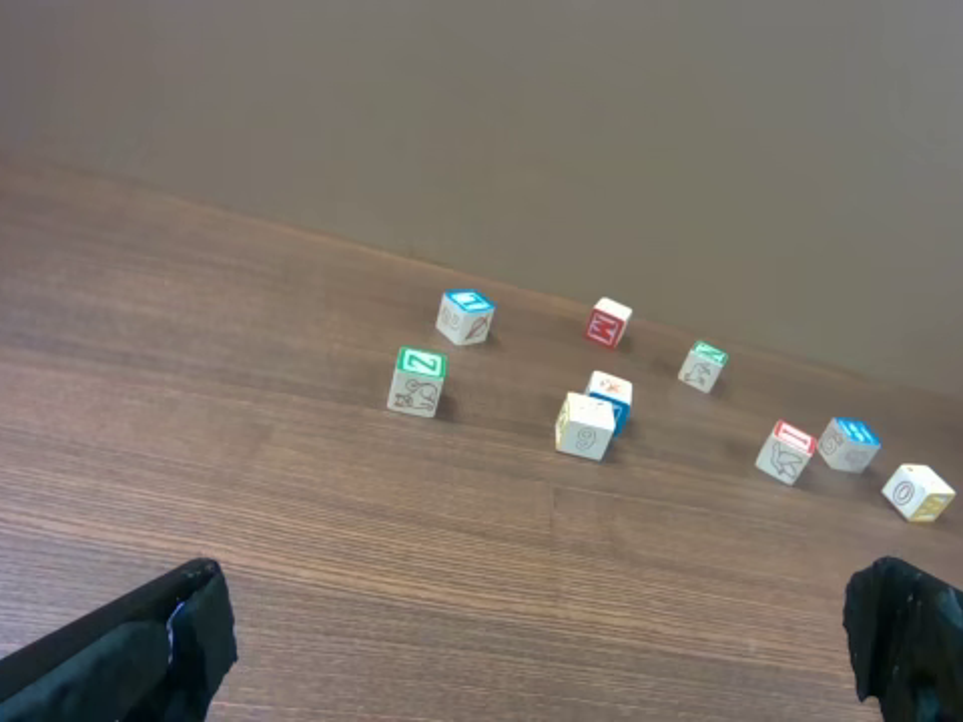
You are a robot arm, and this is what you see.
width of the small wooden cube seen at (422, 364) (inches):
1.2
the small wooden cube seen at (422, 364) depth from viewpoint (inches):
15.8
